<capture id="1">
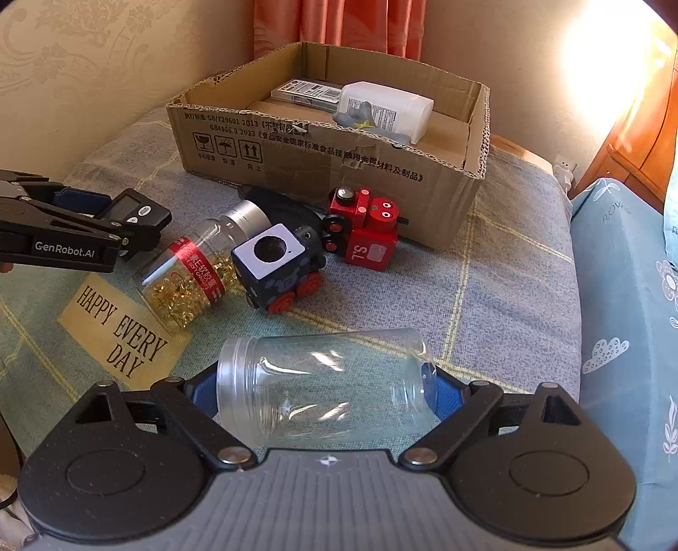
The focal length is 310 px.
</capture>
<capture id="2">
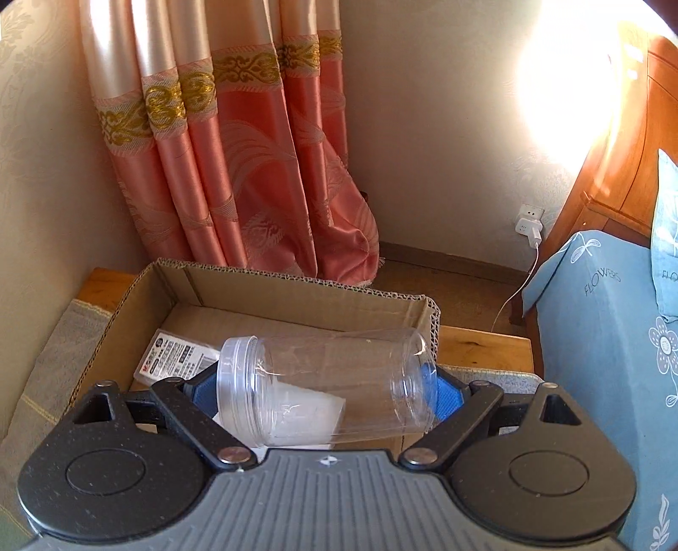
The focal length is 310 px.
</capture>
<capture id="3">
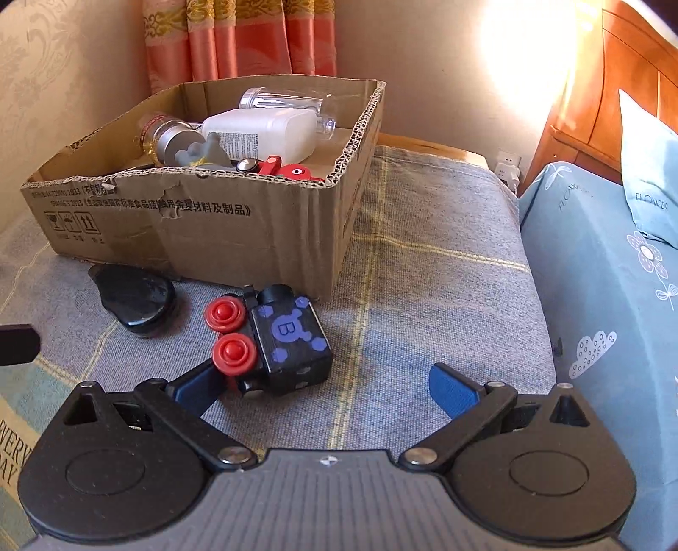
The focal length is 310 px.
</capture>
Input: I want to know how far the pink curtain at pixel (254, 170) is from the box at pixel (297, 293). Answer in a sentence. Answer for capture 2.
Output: From the pink curtain at pixel (254, 170) to the box at pixel (297, 293) it is 14.4 in.
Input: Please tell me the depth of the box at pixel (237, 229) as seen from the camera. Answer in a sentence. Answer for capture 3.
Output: The range from the camera to the box at pixel (237, 229) is 5.5 in.
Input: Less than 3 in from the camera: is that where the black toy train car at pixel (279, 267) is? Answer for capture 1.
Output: No
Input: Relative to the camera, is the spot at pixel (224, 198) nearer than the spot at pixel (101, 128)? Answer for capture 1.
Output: Yes
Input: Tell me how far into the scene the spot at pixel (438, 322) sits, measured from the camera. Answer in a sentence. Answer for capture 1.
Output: Measured from the camera, the spot at pixel (438, 322) is 8.0 in away.
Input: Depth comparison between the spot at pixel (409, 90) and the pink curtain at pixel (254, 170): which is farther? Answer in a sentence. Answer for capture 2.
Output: Of the spot at pixel (409, 90) and the pink curtain at pixel (254, 170), the one farther from the camera is the spot at pixel (409, 90).
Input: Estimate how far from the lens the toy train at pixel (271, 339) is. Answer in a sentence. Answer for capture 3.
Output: The toy train at pixel (271, 339) sits 5.2 in from the camera.
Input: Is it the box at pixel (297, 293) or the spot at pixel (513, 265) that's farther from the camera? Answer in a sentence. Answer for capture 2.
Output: Depth comparison of the box at pixel (297, 293) and the spot at pixel (513, 265): the farther is the spot at pixel (513, 265).
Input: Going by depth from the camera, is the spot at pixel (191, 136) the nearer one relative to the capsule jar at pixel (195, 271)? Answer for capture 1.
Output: No
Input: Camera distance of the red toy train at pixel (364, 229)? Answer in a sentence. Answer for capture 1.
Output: The camera sees the red toy train at pixel (364, 229) at a depth of 7.6 in.
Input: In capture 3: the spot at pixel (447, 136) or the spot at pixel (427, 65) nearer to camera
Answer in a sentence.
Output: Of the two, the spot at pixel (447, 136) and the spot at pixel (427, 65), the one nearest the camera is the spot at pixel (427, 65).
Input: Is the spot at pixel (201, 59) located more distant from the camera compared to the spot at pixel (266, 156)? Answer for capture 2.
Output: No
